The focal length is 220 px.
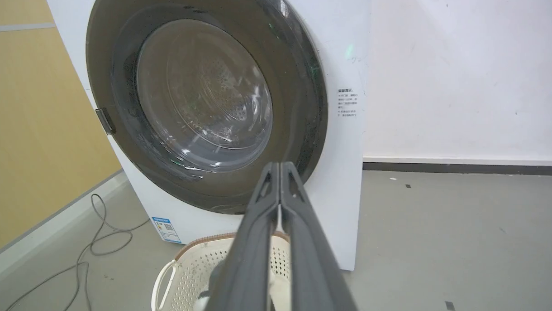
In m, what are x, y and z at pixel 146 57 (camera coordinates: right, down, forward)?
(-0.254, -0.193, 0.430)

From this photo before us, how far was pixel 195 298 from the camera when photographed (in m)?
0.54

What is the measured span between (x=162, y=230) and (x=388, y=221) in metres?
0.73

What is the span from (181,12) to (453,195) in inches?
38.56

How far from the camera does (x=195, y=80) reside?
18.05 inches

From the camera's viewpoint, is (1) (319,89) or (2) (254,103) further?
(2) (254,103)

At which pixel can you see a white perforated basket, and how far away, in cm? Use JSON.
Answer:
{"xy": [185, 276], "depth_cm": 53.2}

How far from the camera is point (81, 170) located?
38.11 inches

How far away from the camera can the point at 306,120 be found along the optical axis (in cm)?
35.2

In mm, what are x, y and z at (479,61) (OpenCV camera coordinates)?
(652, -302, 685)

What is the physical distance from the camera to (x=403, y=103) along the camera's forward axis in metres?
0.80

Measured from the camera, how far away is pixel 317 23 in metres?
0.32

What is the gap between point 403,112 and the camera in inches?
32.16

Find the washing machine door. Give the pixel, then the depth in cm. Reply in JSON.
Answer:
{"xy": [203, 99], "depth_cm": 48.1}

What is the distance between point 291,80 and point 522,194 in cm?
96.7

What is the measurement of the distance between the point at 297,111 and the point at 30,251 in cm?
117.2

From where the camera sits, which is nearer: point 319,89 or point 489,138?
point 319,89

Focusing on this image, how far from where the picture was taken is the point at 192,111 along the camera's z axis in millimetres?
505

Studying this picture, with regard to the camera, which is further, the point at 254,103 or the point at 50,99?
the point at 50,99
